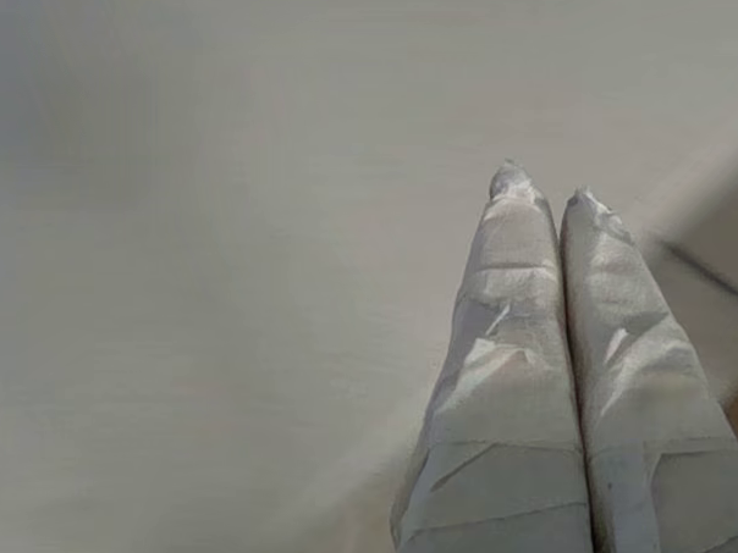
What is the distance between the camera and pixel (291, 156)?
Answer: Close to 59.8 cm.
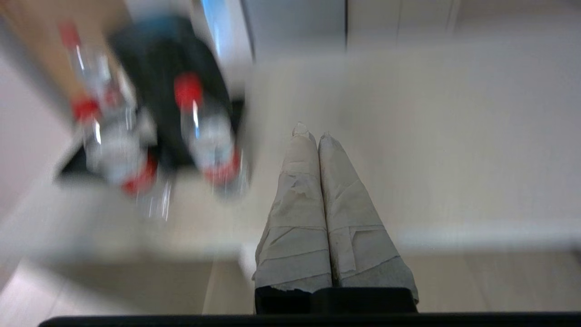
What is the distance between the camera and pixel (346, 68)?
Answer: Close to 74.1 cm.
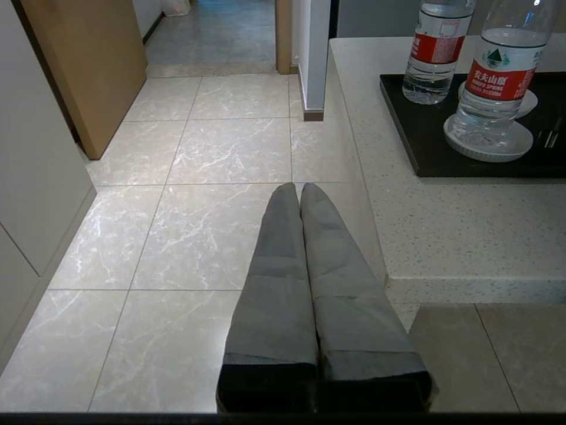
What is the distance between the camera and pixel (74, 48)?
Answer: Close to 177.7 cm.
